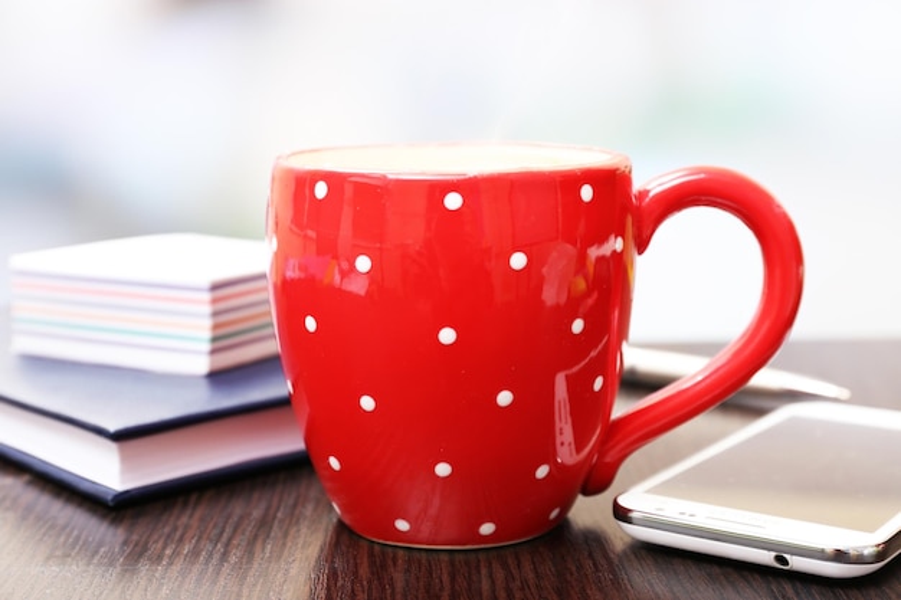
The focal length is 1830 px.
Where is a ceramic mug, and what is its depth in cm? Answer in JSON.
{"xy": [487, 325], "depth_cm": 42.7}
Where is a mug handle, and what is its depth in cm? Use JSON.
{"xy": [743, 346], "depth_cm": 46.1}
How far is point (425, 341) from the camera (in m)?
0.43
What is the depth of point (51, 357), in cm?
56.5
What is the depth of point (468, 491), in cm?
44.5
